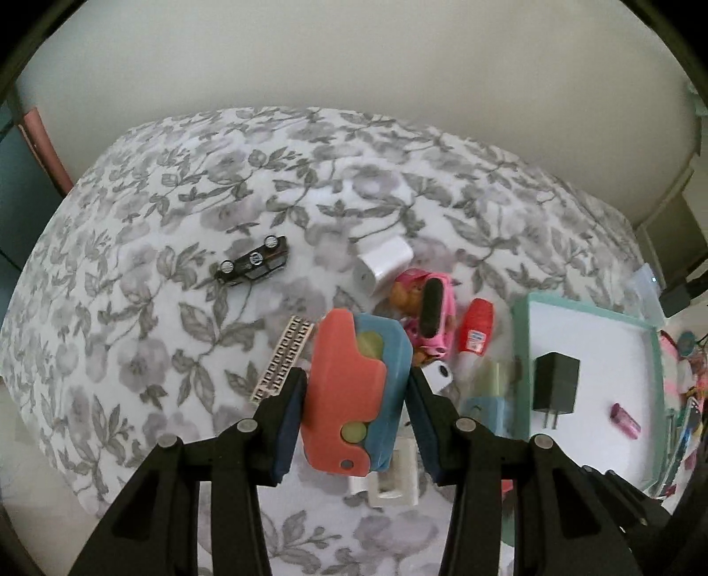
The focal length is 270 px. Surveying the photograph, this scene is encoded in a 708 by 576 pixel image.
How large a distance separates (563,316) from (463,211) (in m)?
0.168

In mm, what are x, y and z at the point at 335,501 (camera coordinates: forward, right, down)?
(169, -13, 151)

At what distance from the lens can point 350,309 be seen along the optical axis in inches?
9.27

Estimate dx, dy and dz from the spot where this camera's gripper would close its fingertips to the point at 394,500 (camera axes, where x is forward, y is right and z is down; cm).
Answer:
(2.3, 2.9, 10.2)

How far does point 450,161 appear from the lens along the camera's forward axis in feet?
1.090

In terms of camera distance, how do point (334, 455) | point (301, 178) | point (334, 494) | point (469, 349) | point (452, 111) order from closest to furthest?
1. point (334, 455)
2. point (334, 494)
3. point (469, 349)
4. point (301, 178)
5. point (452, 111)

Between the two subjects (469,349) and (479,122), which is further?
(479,122)

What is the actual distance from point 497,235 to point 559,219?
146mm

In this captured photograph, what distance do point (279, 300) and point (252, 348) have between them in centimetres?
4.9

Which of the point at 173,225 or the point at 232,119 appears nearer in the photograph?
the point at 173,225

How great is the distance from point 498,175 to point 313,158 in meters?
0.269

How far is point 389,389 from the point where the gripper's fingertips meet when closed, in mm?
30

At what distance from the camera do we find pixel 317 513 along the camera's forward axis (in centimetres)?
16.3

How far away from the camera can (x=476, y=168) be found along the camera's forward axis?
330 millimetres

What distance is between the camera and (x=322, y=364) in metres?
0.105

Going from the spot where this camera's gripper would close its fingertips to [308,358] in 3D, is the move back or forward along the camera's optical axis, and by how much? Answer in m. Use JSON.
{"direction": "forward", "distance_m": 0.081}

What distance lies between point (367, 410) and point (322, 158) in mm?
327

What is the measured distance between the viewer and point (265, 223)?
27.2cm

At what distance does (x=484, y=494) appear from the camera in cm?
4.9

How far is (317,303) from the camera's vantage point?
0.237 meters

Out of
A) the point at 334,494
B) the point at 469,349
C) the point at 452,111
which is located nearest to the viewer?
the point at 334,494

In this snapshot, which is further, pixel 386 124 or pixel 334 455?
pixel 386 124

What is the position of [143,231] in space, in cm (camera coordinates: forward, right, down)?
(27.0, -27.5, -9.6)

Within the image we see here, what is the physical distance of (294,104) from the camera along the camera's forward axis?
0.412 meters

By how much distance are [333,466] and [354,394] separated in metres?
0.034

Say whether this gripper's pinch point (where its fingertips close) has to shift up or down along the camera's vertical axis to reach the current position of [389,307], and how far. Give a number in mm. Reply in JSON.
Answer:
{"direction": "up", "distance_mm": 33}

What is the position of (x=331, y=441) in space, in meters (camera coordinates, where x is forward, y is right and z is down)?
(0.100, -0.009, 0.055)
